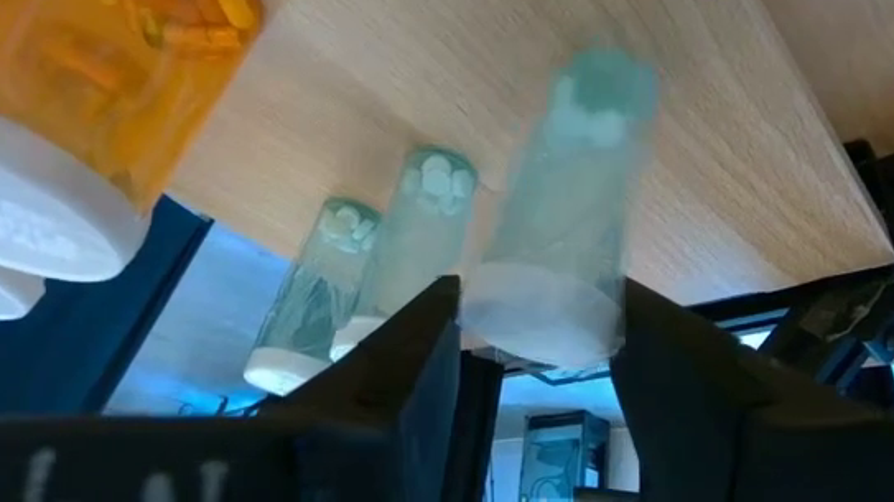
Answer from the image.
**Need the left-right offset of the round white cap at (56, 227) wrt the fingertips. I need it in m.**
Left by 0.081 m

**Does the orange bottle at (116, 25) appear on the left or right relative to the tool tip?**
Left

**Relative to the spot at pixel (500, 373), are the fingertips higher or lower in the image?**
Higher

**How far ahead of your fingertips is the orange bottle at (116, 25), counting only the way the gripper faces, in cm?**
1.1 cm

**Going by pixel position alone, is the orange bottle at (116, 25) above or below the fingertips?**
Above

